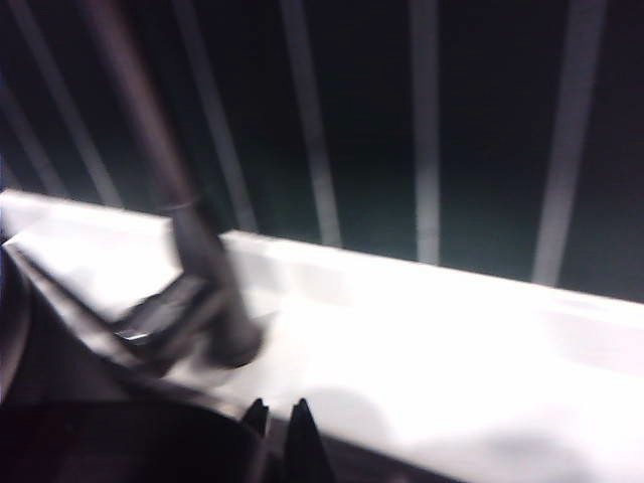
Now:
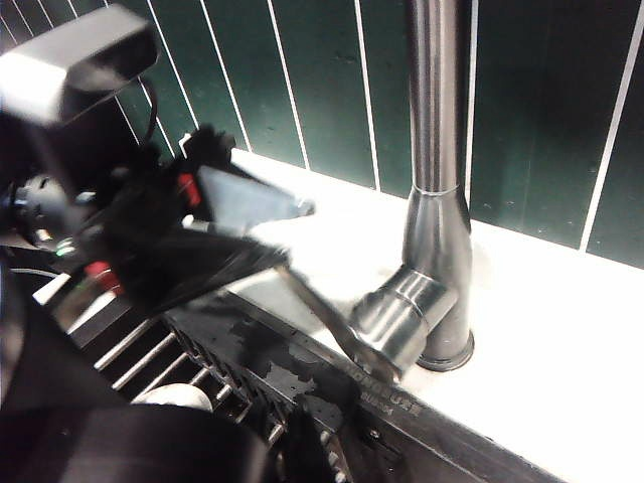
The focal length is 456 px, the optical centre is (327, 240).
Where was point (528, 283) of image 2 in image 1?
[305, 282]
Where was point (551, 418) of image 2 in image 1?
[320, 386]
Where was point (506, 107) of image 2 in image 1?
[247, 138]
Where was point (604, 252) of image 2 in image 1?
[346, 246]
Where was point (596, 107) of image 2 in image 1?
[302, 133]
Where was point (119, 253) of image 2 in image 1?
out of view
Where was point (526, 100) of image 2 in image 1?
[258, 131]
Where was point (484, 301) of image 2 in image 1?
[278, 304]
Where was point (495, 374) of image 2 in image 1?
[280, 361]
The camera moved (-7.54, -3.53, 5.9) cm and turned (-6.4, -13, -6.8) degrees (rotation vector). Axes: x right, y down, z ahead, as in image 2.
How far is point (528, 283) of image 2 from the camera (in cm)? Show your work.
In image 1: (305, 282)
Lens distortion: small
Without the rotation = (305, 282) rotated by (6.4, 13, 6.8) degrees = (407, 234)
Disparity in x = 407 - 528 = -121 px
Pixels from centre = 407 - 327 = 80 px
Depth = (focal length * move right - pixels from centre * move ahead) / disparity = (456 * (-7.54) - 80 * 5.9) / (-121) = (-3438.24 - 472) / (-121) = -3910.24 / (-121) = 32.3 cm
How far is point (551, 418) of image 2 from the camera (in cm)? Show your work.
In image 1: (320, 386)
Lens distortion: small
Without the rotation = (320, 386) rotated by (6.4, 13, 6.8) degrees = (409, 338)
Disparity in x = 409 - 551 = -142 px
Pixels from centre = 409 - 327 = 82 px
Depth = (focal length * move right - pixels from centre * move ahead) / disparity = (456 * (-7.54) - 82 * 5.9) / (-142) = (-3438.24 - 483.8) / (-142) = -3922.04 / (-142) = 27.6 cm
